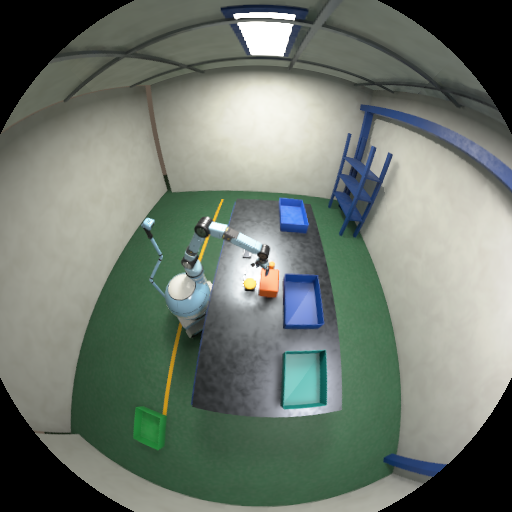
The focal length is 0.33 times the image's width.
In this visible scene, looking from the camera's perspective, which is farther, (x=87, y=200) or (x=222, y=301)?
(x=87, y=200)

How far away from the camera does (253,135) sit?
3071 mm

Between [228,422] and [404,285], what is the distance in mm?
2976

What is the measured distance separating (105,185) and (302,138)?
4099 mm

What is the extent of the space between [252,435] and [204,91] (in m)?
5.619

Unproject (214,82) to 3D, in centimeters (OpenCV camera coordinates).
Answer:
(-83.7, -350.1, 208.9)

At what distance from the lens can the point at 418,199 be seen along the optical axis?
1.533m

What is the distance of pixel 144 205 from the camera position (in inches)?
135.42

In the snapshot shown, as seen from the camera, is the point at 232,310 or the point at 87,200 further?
the point at 87,200

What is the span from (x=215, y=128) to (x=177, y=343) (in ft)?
13.396

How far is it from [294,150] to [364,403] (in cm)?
474.1

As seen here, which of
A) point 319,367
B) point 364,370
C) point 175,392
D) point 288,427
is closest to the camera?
point 319,367

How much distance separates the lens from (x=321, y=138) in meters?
2.945

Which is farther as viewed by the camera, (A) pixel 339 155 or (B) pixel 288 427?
(A) pixel 339 155

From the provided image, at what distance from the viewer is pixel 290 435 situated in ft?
3.741

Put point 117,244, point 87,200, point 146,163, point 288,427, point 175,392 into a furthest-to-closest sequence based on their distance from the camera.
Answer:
1. point 146,163
2. point 117,244
3. point 87,200
4. point 175,392
5. point 288,427

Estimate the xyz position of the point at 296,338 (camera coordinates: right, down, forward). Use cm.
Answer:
(31.5, 64.2, 119.8)

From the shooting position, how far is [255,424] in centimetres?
125.5

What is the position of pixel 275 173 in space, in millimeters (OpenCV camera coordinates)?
(470, -1989, 3772)

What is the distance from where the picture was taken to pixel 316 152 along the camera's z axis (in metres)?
3.227

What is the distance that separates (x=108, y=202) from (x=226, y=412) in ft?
11.878

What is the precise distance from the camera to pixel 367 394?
1.361 m

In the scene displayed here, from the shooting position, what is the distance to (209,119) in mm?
2770
